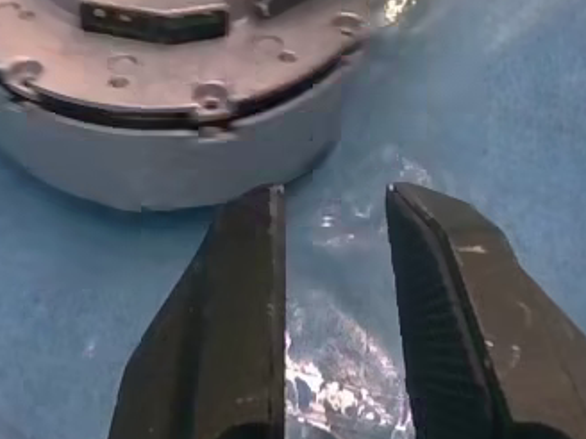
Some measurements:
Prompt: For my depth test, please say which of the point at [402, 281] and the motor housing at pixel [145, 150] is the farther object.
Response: The motor housing at pixel [145, 150].

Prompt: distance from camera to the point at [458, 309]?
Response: About 73 mm from the camera.

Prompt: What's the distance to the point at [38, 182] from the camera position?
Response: Its depth is about 156 mm.

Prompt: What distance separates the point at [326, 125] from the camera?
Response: Roughly 151 mm from the viewpoint.

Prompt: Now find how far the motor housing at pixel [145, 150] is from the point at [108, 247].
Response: The distance is about 29 mm.

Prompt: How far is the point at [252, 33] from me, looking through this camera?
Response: Estimated at 135 mm.

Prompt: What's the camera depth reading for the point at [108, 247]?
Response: It's 149 mm away.

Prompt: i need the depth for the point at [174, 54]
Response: 131 mm.

